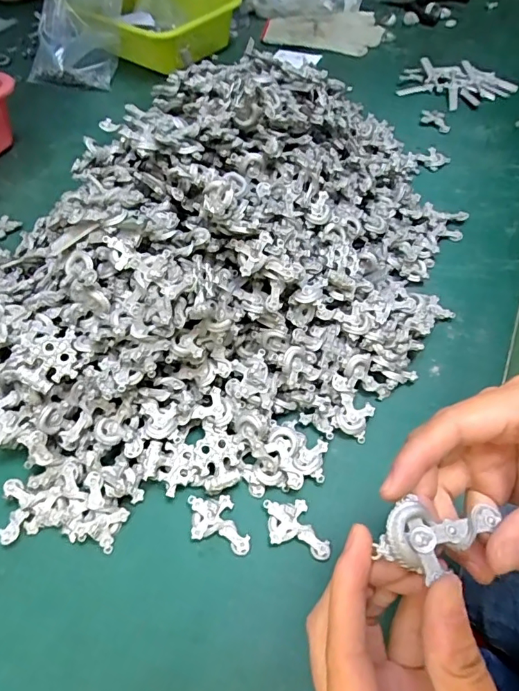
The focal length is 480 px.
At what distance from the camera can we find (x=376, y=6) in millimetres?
913

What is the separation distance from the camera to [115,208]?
34.5 cm

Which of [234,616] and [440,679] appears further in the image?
[234,616]

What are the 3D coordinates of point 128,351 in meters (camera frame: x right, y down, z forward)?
(-0.090, 0.004, 0.329)

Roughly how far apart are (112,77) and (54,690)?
772 millimetres

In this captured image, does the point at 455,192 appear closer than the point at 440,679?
No

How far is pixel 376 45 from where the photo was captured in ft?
2.578

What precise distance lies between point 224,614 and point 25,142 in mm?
628

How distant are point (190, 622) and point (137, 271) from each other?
229 millimetres

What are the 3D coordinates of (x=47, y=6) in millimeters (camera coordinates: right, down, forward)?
(-337, -539, 743)

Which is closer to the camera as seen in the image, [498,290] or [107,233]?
[107,233]

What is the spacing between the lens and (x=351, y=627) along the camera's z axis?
16.2 cm

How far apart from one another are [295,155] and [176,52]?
446mm

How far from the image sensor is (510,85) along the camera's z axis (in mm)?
652

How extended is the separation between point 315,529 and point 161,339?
0.542 ft

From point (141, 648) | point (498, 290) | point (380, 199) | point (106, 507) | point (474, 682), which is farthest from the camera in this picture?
point (380, 199)

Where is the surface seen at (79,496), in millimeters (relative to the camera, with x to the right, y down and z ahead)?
(-122, 103, 332)

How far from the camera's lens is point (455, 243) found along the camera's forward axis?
47.6 centimetres

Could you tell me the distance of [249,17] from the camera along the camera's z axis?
87.9 centimetres

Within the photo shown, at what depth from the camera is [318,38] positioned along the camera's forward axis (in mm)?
799

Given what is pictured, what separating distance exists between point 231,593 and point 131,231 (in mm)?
252

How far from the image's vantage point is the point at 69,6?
0.725 meters

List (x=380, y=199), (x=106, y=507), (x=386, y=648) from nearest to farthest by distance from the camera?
(x=386, y=648) → (x=106, y=507) → (x=380, y=199)
